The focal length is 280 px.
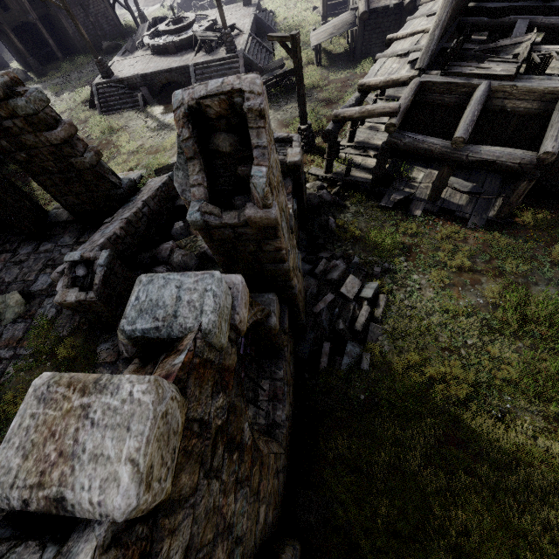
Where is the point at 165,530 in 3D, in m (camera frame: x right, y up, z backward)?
(-0.67, -1.48, -1.65)

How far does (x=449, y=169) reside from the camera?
964 cm

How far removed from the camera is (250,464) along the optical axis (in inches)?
128

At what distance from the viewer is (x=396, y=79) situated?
1076 centimetres

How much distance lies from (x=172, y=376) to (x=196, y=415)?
42cm

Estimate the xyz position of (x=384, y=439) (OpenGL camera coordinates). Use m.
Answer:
(2.22, -3.38, -5.89)

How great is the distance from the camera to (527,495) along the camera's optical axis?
458cm

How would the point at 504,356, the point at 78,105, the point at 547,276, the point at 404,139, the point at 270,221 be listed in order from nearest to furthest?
the point at 270,221
the point at 504,356
the point at 547,276
the point at 404,139
the point at 78,105

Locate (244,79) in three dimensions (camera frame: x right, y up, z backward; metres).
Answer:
(-0.44, 2.57, -3.60)

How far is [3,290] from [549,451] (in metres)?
16.5

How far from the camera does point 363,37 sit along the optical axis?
18047mm

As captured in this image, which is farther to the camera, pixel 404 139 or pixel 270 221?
pixel 404 139

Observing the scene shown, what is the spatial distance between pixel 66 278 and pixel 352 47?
21.6 m

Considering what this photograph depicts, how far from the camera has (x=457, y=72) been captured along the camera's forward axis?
9578 millimetres

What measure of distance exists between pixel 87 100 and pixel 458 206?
2934cm

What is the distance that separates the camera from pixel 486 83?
30.0 feet

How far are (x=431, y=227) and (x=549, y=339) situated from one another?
4817mm

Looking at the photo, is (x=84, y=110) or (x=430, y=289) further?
(x=84, y=110)

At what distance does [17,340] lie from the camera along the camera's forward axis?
9.03m

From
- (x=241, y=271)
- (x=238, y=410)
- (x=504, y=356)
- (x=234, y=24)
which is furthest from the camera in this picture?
(x=234, y=24)

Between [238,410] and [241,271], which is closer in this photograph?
[238,410]

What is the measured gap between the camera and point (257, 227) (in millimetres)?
4254

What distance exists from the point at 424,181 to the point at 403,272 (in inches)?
190
